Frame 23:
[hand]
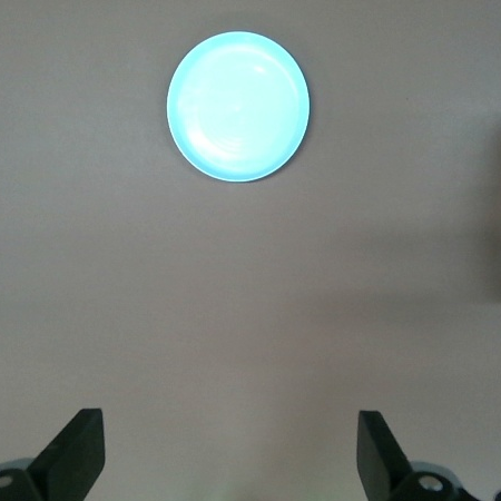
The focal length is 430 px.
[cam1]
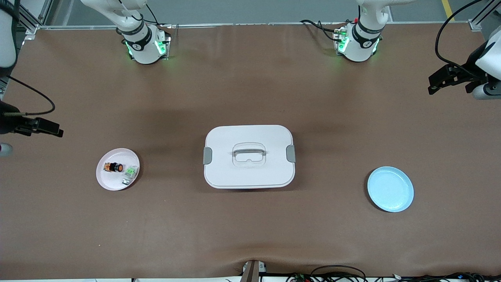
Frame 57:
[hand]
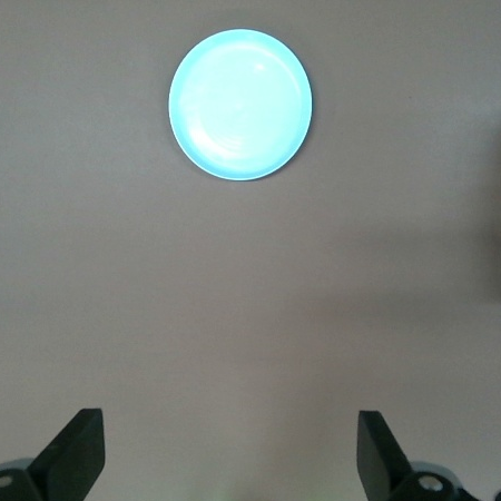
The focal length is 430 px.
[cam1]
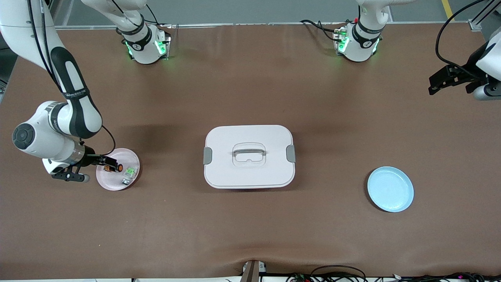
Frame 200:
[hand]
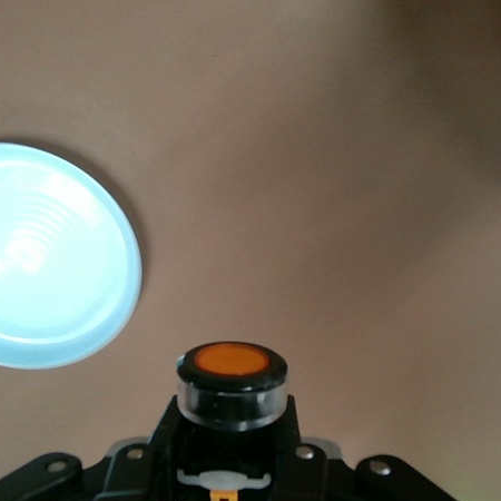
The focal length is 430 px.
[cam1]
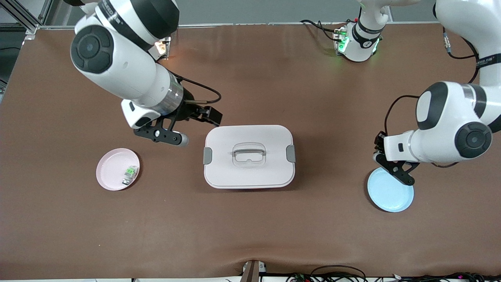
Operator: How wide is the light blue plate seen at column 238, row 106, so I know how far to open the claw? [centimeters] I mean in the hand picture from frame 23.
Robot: Best guess: 18.5 cm.
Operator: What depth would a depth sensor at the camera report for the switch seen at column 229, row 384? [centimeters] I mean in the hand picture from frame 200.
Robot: Depth: 12.8 cm.
